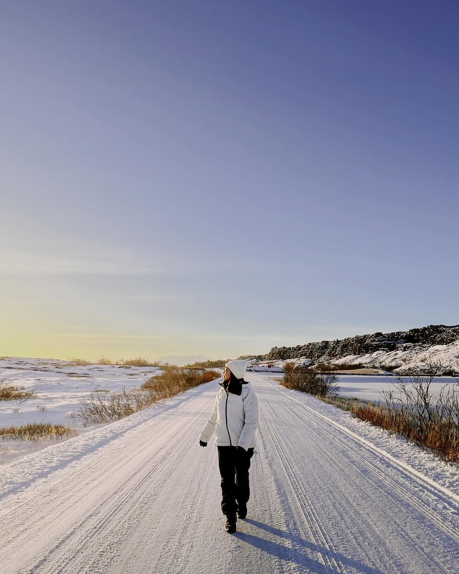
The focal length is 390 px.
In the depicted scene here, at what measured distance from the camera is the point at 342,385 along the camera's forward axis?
26625mm

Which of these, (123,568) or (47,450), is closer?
(123,568)

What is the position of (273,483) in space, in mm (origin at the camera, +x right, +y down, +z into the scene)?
(621, 2784, 5500)

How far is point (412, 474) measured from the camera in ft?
20.2

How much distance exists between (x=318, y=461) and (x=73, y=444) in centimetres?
502

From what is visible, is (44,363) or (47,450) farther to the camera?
(44,363)

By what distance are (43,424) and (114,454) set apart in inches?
194

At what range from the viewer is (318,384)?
21562mm

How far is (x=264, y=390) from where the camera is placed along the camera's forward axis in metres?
20.8

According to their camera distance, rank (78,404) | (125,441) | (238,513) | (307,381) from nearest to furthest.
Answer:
(238,513), (125,441), (78,404), (307,381)

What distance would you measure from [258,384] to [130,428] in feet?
51.4

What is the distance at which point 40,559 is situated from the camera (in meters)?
3.44

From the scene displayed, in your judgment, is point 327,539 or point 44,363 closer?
point 327,539

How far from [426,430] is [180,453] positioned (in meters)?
5.74

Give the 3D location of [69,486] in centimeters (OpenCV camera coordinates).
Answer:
(-225, 280, 545)

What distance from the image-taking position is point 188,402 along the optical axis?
1547 centimetres

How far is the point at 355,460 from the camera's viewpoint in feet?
22.3

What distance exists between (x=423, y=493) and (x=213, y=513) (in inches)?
116

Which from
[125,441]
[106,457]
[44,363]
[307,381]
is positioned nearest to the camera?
[106,457]

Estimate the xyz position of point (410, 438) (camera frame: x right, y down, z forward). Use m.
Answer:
(4.08, 3.41, 8.75)

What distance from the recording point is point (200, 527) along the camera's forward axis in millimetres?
4051

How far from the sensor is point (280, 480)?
18.5 feet

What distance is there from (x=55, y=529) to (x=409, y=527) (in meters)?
3.76
